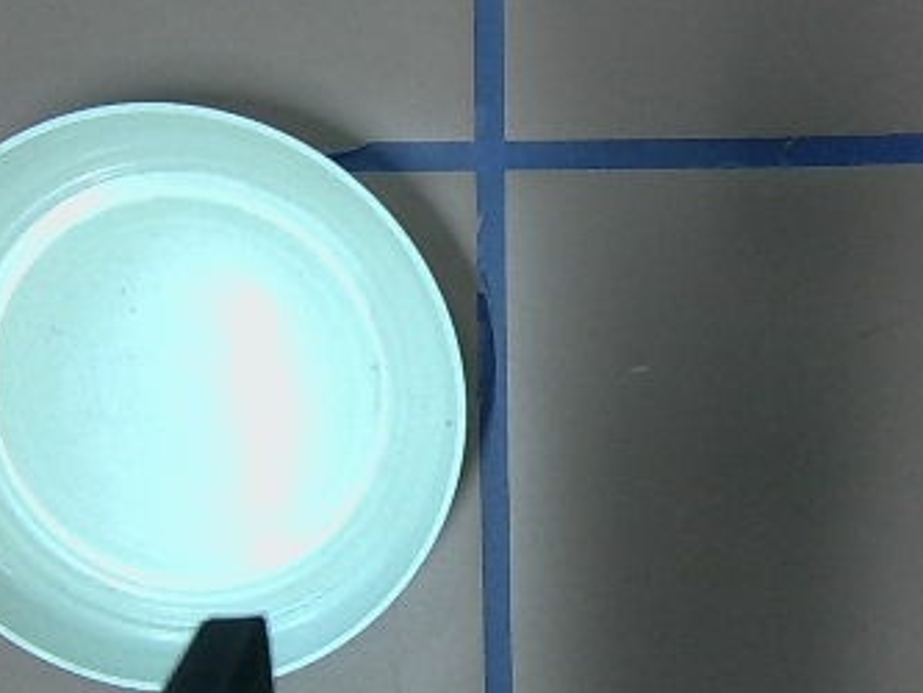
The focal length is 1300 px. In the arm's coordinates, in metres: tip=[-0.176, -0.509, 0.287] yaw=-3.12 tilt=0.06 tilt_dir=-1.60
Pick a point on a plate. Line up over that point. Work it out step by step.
Plate: pixel (164, 370)
Going straight down, the gripper lands at: (616, 326)
Gap right in the image ≈ -0.153 m
Gap up in the image ≈ -0.012 m
Image right, in the arm's axes = (cos(yaw), sin(yaw)) = (cos(-3.12), sin(-3.12)) = (-1.000, -0.022)
Image up, in the arm's axes = (-sin(yaw), cos(yaw)) = (0.022, -1.000)
Move = gap right × image right + gap up × image up = -0.153 × (-1.000, -0.022) + (-0.012) × (0.022, -1.000) = (0.153, 0.015) m
Goal = tip + move = (-0.176, -0.509) + (0.153, 0.015) = (-0.023, -0.494) m
Distance to move = √(0.153² + 0.015²) = 0.154 m
Lined up before the move (within 0.02 m)? 0.154 ≥ 0.02, so no
